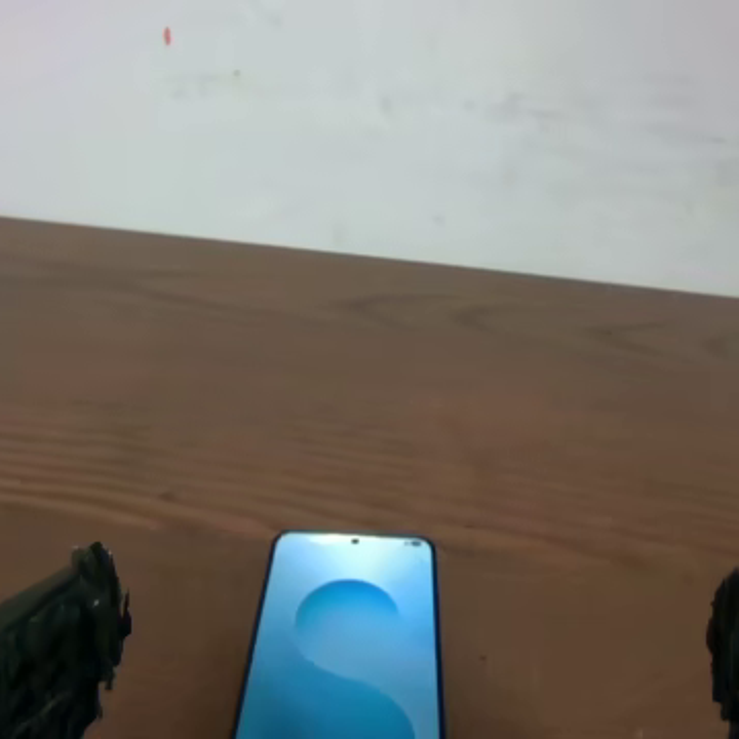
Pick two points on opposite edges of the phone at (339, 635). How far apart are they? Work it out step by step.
Real span: about 7.3 cm
Endpoints: (255, 635), (438, 635)
Span in the image = 438 - 255 = 183 px
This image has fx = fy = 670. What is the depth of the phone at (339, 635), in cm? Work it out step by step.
Distance = focal length * real span / span in the image = 670 * 7.3 / 183 = 26.7 cm
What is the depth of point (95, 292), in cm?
50.1
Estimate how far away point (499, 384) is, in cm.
45.6
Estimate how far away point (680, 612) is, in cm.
30.5
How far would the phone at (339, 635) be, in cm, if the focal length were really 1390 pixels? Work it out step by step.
Distance = focal length * real span / span in the image = 1390 * 7.3 / 183 = 55.4 cm
